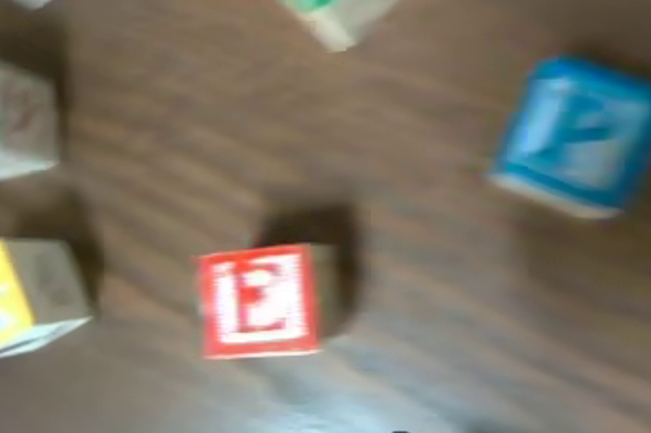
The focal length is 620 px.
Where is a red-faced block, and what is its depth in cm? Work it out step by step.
Location: (267, 288)
Edge pixels: (202, 305), (336, 297)
Apparent span = sqrt((336 - 202)^2 + (305 - 297)^2) = 134 px
Real span ≈ 3.9 cm
Depth = focal length * real span / apparent span = 620 * 3.9 / 134 = 18.0 cm
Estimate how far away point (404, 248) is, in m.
0.187
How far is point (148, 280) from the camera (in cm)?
21.0
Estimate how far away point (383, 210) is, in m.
0.189
